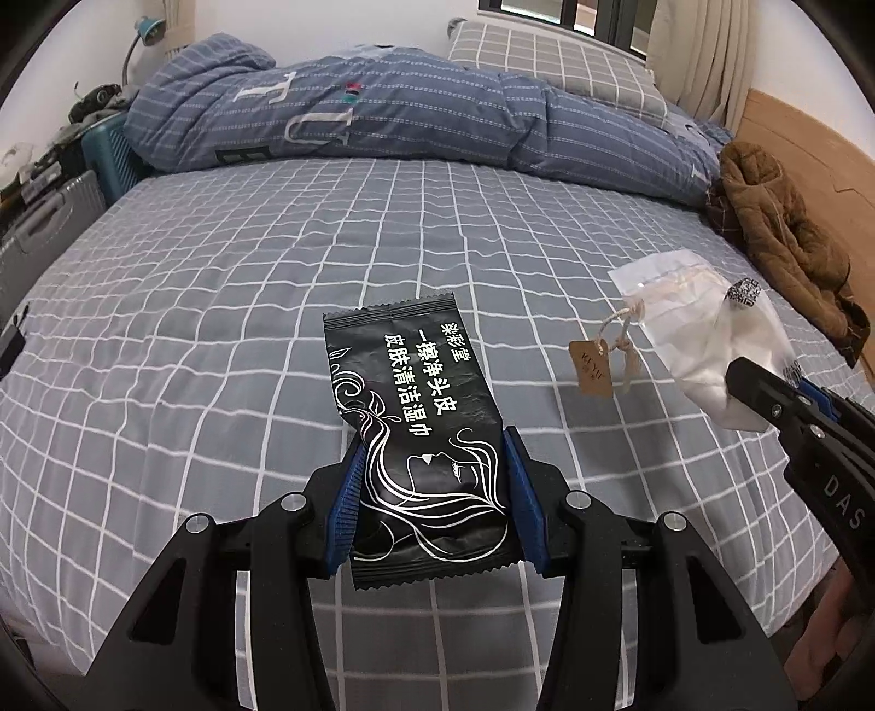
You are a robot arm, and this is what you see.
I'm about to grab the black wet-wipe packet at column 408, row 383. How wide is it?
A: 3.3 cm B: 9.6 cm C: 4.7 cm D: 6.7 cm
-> C
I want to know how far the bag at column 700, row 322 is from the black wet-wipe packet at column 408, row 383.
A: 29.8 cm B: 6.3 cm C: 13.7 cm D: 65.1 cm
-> C
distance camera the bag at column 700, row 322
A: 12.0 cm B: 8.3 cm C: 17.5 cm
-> A
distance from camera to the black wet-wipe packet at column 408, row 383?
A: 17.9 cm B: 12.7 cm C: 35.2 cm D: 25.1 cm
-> B
